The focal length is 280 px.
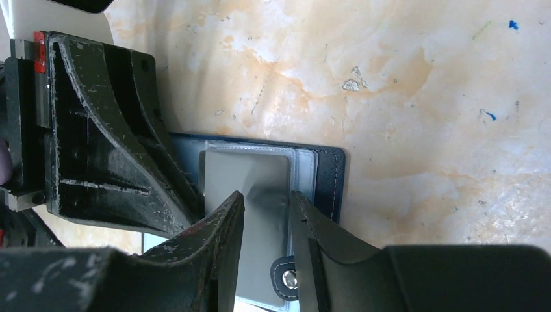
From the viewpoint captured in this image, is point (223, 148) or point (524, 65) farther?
point (223, 148)

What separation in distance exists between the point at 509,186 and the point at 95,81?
19.9 cm

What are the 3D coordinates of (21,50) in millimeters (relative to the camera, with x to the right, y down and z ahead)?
(-125, -53, 137)

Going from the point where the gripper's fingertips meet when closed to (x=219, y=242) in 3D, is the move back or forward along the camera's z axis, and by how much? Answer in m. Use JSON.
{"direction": "back", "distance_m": 0.063}

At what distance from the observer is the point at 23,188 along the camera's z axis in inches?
5.92

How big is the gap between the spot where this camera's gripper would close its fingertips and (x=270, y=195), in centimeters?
0.6

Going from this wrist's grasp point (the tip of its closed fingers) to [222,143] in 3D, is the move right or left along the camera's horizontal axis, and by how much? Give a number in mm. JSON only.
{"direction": "left", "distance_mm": 28}

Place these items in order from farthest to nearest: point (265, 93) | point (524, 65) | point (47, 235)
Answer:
point (47, 235)
point (265, 93)
point (524, 65)

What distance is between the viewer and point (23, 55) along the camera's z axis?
0.138 metres

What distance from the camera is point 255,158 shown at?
157 mm

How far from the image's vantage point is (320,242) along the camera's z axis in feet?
0.261

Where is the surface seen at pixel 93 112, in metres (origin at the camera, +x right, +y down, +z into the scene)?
(-0.094, -0.023, 0.144)

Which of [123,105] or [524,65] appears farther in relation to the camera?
[123,105]

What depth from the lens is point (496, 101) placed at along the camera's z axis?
10.9 centimetres

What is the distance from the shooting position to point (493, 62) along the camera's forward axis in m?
0.109

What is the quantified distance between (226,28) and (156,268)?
0.532ft

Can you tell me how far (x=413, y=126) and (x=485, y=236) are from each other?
0.054 metres

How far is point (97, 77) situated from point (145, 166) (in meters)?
0.054

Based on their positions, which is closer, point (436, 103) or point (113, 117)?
point (436, 103)

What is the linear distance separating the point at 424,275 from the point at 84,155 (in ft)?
0.589

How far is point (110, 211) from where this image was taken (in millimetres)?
163

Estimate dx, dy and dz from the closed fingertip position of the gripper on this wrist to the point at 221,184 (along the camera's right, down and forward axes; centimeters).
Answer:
(-2.8, -0.4, 2.0)

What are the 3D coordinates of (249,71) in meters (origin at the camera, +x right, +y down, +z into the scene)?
(-0.016, -0.051, 0.166)

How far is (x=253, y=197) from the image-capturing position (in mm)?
159

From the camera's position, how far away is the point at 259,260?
0.161 m

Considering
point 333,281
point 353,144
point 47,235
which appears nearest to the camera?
point 333,281

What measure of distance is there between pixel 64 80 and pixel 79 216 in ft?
0.246
